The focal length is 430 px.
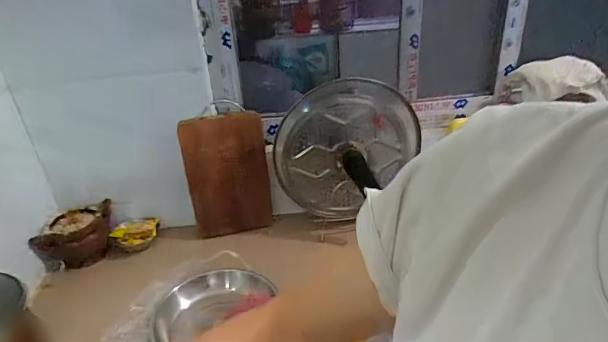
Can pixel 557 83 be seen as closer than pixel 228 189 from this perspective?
Yes

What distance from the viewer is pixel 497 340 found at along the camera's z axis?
0.639 ft

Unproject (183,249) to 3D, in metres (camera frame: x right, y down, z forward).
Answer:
(-0.282, 0.185, 0.998)

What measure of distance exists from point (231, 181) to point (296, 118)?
22.9cm

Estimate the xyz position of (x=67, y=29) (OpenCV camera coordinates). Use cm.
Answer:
(-55.6, -33.3, 100.5)

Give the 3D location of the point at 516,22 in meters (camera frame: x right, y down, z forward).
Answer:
(0.446, -0.312, 0.896)

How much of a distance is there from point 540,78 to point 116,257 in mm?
989

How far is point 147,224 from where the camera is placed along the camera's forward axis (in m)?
0.98

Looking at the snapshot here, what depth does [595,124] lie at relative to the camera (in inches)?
7.85

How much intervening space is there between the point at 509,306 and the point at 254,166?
0.84 meters

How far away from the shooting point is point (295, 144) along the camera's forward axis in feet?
2.98

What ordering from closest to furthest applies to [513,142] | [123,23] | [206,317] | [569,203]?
1. [569,203]
2. [513,142]
3. [206,317]
4. [123,23]

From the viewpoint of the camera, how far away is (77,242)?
36.07 inches

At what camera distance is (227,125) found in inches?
36.64

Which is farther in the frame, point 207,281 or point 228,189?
point 228,189

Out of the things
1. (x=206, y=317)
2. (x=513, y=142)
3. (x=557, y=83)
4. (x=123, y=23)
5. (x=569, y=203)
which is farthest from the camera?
(x=123, y=23)

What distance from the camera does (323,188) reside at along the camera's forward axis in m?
0.95

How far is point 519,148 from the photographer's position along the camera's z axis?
0.22 metres

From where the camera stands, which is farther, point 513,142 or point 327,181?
point 327,181

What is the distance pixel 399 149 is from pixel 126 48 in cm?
71.0

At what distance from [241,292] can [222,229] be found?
0.855ft

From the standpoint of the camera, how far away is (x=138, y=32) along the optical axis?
97.6 cm

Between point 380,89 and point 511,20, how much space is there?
12.25 inches
